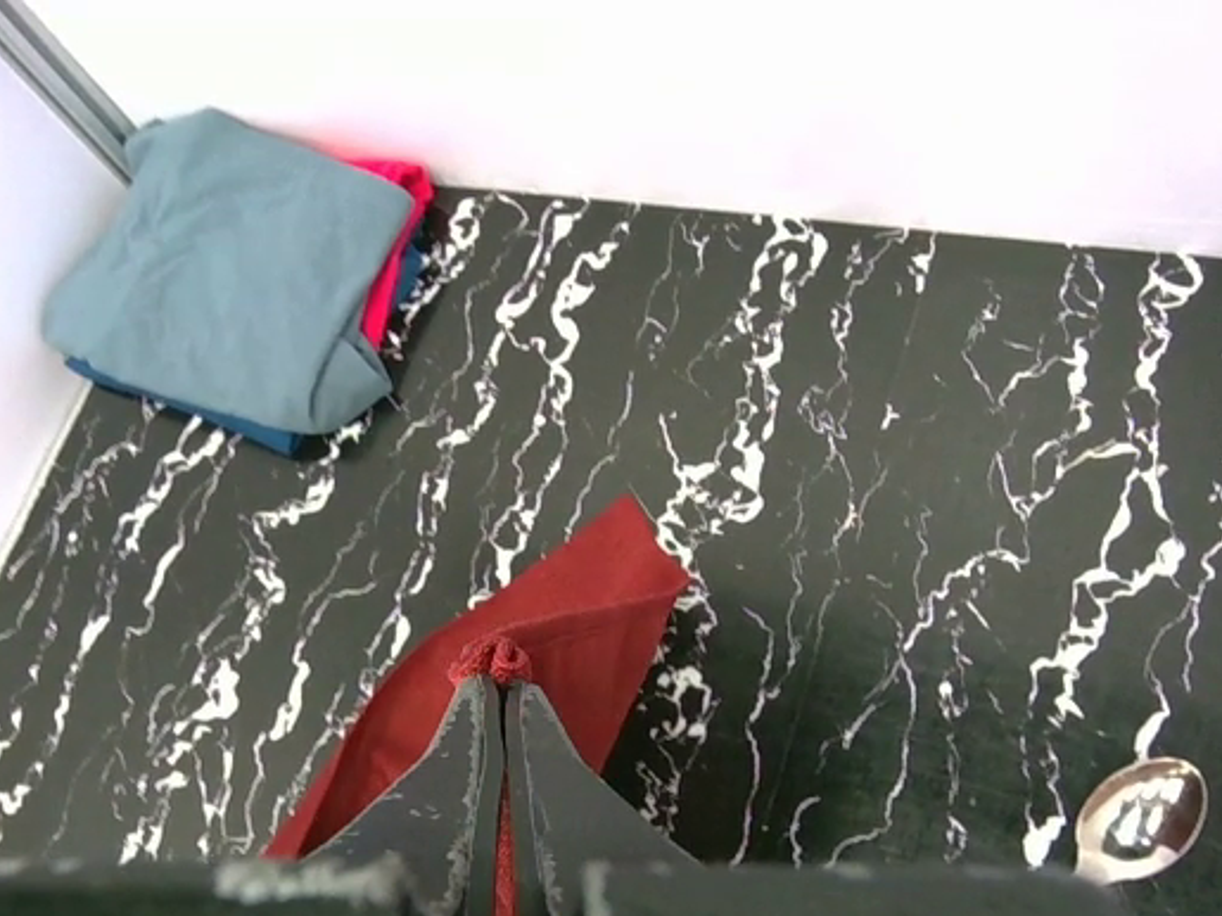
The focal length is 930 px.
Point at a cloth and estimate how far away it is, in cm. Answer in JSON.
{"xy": [217, 297], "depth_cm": 66.9}
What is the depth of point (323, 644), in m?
0.604
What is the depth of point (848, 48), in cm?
47.1
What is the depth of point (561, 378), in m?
0.617
